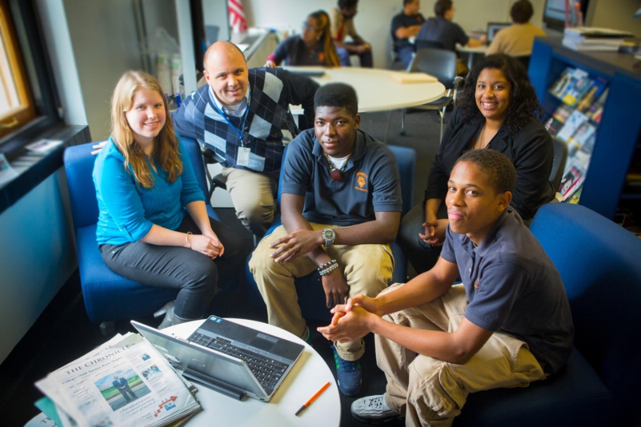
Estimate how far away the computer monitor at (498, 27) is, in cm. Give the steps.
Edges: (488, 43), (510, 22)
Actual size across the view ≈ 32.1 cm
Size in pixels = √((510 − 488)² + (43 − 22)²) = 30 px
Focal length ≈ 470 px
Depth = focal length × actual size / size in pixels = 470 × 32.1 / 30 = 502.9 cm
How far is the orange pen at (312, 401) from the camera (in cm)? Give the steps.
Edges: (295, 415), (330, 382)
Actual size across the view ≈ 11.3 cm
Size in pixels = √((330 − 295)² + (415 − 382)²) = 48 px
Depth = focal length × actual size / size in pixels = 470 × 11.3 / 48 = 110.6 cm
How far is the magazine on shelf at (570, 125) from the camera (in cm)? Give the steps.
Edges: (582, 113), (560, 138)
Actual size across the view ≈ 22.7 cm
Size in pixels = √((582 − 560)² + (138 − 113)²) = 33 px
Depth = focal length × actual size / size in pixels = 470 × 22.7 / 33 = 323.3 cm
